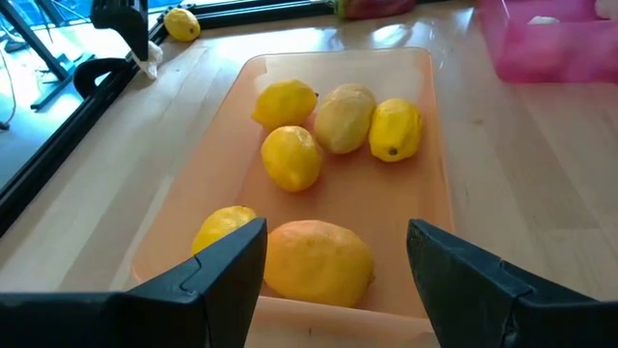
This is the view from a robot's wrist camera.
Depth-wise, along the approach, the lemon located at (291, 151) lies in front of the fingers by 15.0 centimeters.
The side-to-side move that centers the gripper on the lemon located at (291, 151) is 2.7 centimeters left.
